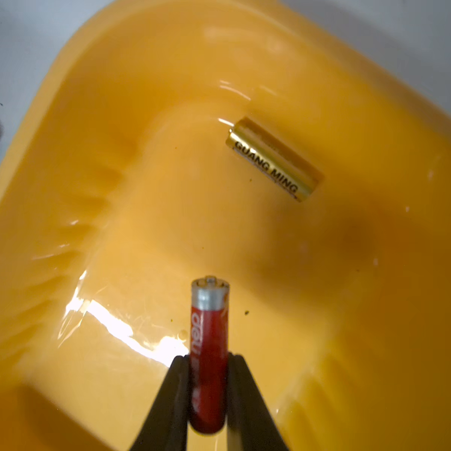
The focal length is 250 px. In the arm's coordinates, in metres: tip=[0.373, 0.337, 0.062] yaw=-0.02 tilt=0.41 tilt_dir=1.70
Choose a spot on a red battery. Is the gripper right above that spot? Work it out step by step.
Red battery: at (209, 335)
Where the gripper would land: (204, 368)
Offset right in the picture ≈ 0.003 m
Offset up in the picture ≈ 0.018 m
Picture right, in the arm's axes = (cos(yaw), sin(yaw)) = (cos(-0.02), sin(-0.02)) = (1.000, -0.020)
Picture up, in the arm's axes = (-sin(yaw), cos(yaw)) = (0.020, 1.000)
Move = offset right * picture right + offset up * picture up = 0.003 * (1.000, -0.020) + 0.018 * (0.020, 1.000) = (0.003, 0.018) m
Goal = tip + move = (0.373, 0.337) + (0.003, 0.018) = (0.376, 0.355) m
Length of the move = sqrt(0.003^2 + 0.018^2) = 0.018 m
Lined up (within 0.02 m)? 0.018 < 0.02, so yes
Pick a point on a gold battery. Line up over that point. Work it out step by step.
Gold battery: at (273, 158)
Where the gripper would land: (204, 368)
Offset right in the picture ≈ 0.030 m
Offset up in the picture ≈ 0.079 m
Picture right, in the arm's axes = (cos(yaw), sin(yaw)) = (cos(-0.02), sin(-0.02)) = (1.000, -0.020)
Picture up, in the arm's axes = (-sin(yaw), cos(yaw)) = (0.020, 1.000)
Move = offset right * picture right + offset up * picture up = 0.030 * (1.000, -0.020) + 0.079 * (0.020, 1.000) = (0.032, 0.078) m
Goal = tip + move = (0.373, 0.337) + (0.032, 0.078) = (0.405, 0.415) m
Length of the move = sqrt(0.032^2 + 0.078^2) = 0.084 m
Lined up before the move (within 0.02 m)? 0.084 >= 0.02, so no
